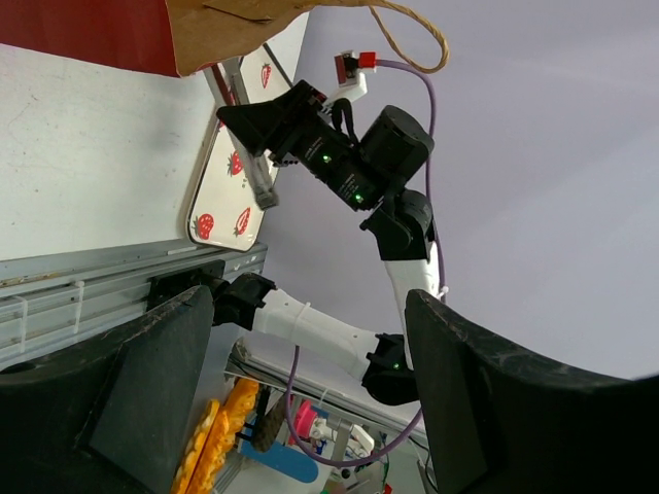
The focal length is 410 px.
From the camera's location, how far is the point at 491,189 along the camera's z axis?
81.1 cm

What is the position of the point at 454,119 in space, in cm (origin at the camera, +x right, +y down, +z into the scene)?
(26.7, -26.5, 81.3)

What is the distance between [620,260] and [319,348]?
60.2 centimetres

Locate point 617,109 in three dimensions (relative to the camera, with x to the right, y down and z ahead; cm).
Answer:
(53.8, -25.8, 72.9)

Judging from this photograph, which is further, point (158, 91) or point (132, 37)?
point (158, 91)

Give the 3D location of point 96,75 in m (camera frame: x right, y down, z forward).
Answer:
(-0.235, -0.182, 0.416)

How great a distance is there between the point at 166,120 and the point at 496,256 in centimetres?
66.2

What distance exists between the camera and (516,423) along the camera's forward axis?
0.210ft

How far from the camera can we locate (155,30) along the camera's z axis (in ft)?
0.47

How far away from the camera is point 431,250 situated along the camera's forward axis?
490mm

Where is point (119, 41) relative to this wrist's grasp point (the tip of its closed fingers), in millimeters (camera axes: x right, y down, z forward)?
(-71, -96, 1)

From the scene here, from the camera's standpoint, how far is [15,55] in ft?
1.12

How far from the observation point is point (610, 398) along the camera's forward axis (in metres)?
0.04

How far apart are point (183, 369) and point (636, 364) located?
0.94 metres

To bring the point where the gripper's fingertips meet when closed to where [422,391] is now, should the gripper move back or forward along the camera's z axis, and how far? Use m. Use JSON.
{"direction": "back", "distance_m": 0.026}

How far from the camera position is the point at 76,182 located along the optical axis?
434 mm

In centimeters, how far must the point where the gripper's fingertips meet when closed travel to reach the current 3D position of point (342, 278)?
78.8

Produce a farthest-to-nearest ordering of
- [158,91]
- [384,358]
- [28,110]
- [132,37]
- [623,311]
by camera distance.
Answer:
1. [623,311]
2. [384,358]
3. [158,91]
4. [28,110]
5. [132,37]

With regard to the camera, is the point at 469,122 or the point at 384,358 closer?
the point at 384,358

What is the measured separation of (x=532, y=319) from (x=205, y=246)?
0.66 m

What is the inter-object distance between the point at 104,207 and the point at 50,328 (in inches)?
6.03

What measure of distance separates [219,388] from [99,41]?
0.93 metres

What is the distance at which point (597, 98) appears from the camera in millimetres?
735

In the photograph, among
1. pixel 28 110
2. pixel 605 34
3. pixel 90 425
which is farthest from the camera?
pixel 605 34

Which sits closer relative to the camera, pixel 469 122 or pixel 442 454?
pixel 442 454

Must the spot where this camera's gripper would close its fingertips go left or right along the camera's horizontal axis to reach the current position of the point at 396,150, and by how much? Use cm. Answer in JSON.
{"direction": "right", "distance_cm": 8.5}

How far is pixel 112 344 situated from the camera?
0.291ft
